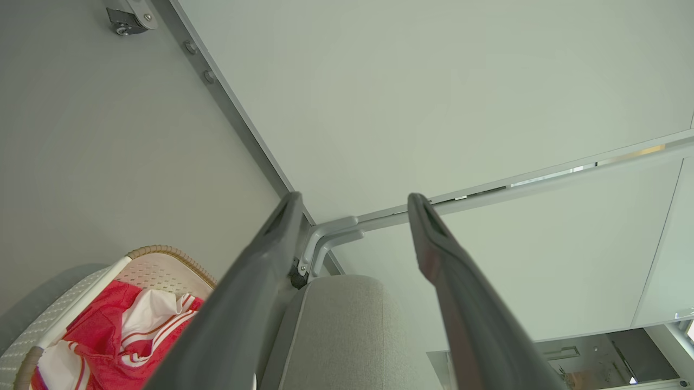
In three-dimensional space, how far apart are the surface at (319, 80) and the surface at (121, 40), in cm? Going straight from the surface at (319, 80) to the surface at (121, 40) covers 43.3 cm.
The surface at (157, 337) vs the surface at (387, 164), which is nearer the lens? The nearer to the camera, of the surface at (157, 337) and the surface at (387, 164), is the surface at (157, 337).
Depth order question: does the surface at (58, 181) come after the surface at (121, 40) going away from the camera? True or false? false
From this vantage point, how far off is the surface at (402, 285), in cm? Seen from the camera, the surface at (402, 285) lies at a depth of 112.0 cm.
